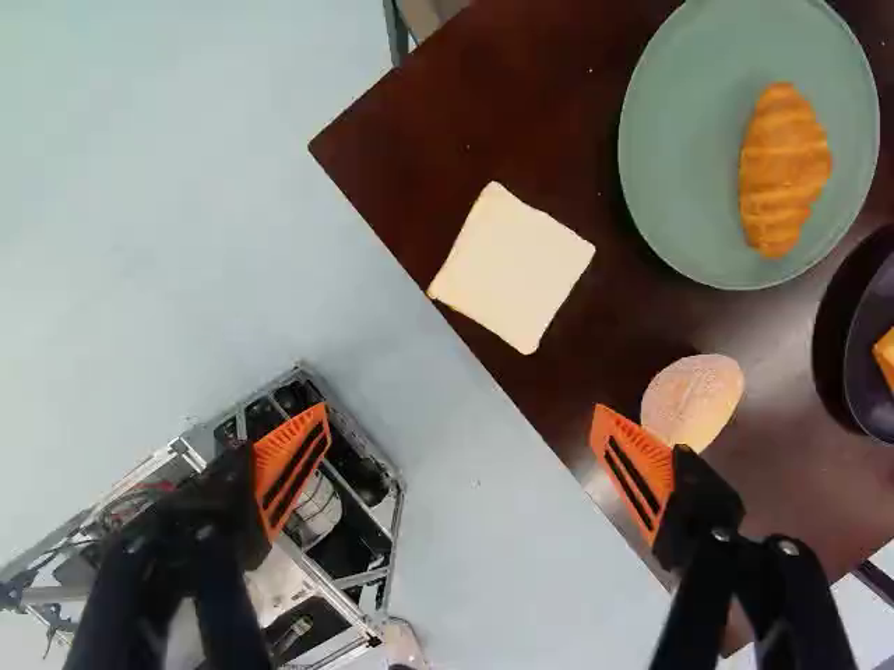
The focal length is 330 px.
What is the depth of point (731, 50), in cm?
27.1
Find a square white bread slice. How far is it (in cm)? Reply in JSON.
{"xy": [514, 267], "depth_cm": 29.0}
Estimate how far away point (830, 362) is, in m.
0.342
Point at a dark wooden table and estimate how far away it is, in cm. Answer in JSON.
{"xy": [418, 154], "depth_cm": 28.7}
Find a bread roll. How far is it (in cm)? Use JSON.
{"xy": [696, 401], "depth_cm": 28.9}
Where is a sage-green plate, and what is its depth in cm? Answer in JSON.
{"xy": [685, 168], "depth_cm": 29.2}
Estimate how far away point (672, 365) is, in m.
0.321
